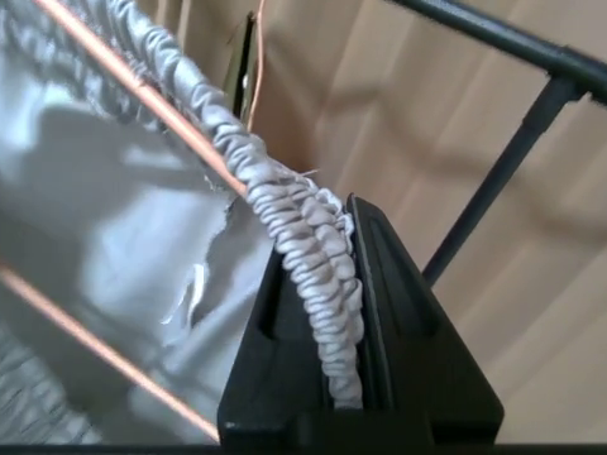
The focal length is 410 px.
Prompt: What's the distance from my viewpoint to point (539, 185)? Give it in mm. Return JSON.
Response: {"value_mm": 545}

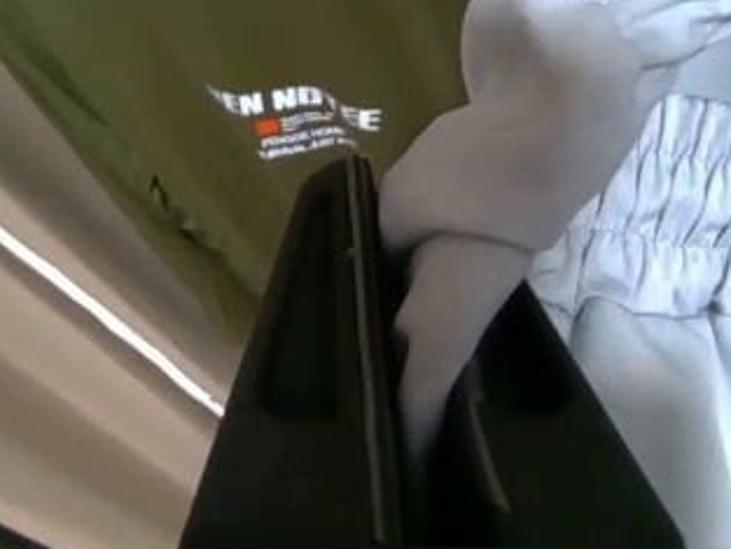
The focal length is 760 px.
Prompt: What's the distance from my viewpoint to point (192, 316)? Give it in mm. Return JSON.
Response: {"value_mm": 875}

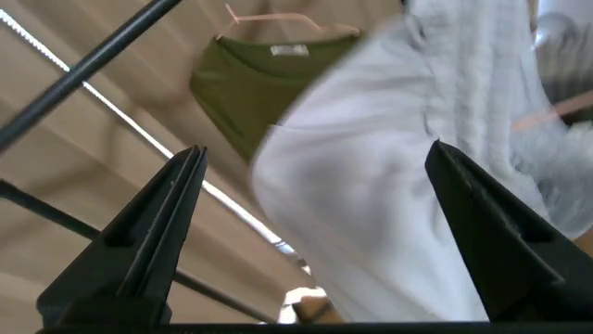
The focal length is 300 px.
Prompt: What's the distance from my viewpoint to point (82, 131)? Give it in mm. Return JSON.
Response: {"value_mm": 537}

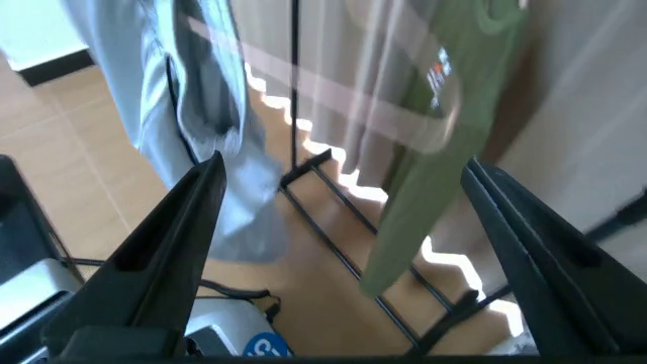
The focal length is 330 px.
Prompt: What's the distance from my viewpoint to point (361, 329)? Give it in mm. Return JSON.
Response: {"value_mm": 1008}

